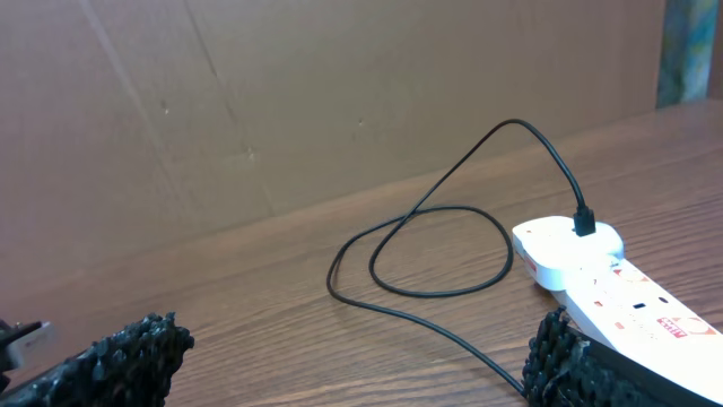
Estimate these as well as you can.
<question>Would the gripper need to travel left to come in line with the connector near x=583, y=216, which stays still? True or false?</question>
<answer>false</answer>
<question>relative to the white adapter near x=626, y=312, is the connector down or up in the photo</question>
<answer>up</answer>
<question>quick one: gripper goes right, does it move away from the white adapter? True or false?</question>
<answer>false</answer>
